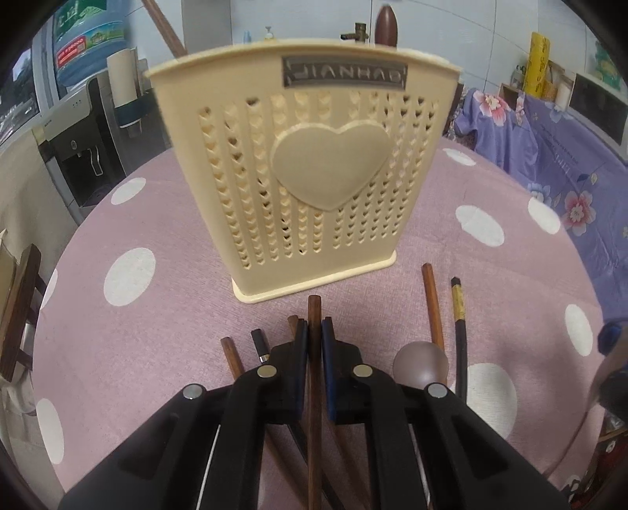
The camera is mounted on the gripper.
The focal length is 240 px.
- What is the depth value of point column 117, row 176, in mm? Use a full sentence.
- From the lens, point column 117, row 176 is about 507 millimetres away.
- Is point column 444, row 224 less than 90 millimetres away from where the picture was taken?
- No.
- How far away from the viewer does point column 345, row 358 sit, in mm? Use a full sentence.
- Seen from the camera, point column 345, row 358 lies at a depth of 88 millimetres.
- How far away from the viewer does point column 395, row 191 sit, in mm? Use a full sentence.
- From the lens, point column 395, row 191 is about 135 millimetres away.
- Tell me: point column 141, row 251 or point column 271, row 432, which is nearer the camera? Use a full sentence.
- When point column 141, row 251 and point column 271, row 432 are compared by distance to the camera, the closer is point column 271, row 432.
